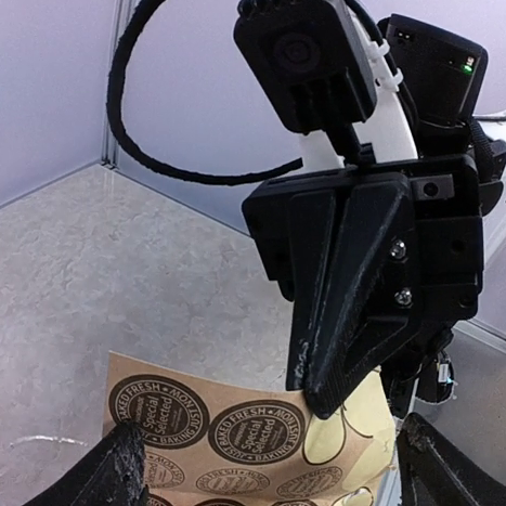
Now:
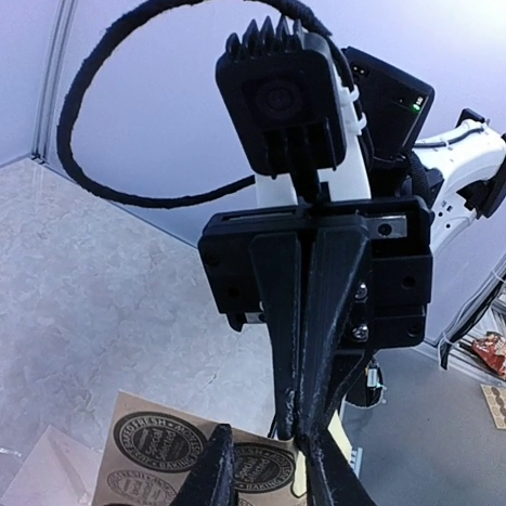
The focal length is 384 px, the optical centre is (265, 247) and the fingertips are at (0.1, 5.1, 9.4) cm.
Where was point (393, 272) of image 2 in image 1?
[440, 235]
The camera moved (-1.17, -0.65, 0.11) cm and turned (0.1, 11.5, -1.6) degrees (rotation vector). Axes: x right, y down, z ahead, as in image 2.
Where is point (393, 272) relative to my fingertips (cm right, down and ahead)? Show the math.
In image 1: (440, 235)
Lens distortion: too large to triangulate
Estimated depth ≈ 15.2 cm
Right of the camera ≈ 5.3 cm
Down from the camera ≈ 1.0 cm
Offset = (right, down, depth) - fingertips = (5.3, 1.0, 15.2) - (0.1, 5.1, 9.4) = (5.2, -4.1, 5.8) cm
If I closed now, would that point be between the fingertips? no
